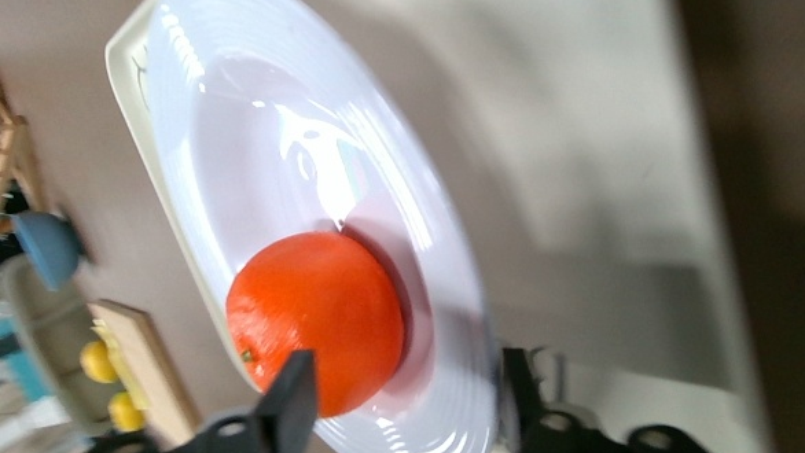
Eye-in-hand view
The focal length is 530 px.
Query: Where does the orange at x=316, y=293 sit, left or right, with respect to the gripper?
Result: left
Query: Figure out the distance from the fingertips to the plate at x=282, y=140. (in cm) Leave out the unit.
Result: 11.1
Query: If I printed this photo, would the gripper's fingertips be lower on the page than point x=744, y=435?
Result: no
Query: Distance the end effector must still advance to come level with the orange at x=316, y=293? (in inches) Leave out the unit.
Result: 1.0
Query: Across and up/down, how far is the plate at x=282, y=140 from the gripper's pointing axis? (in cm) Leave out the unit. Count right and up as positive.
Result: (-5.6, 6.8)
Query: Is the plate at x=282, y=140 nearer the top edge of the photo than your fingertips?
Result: yes
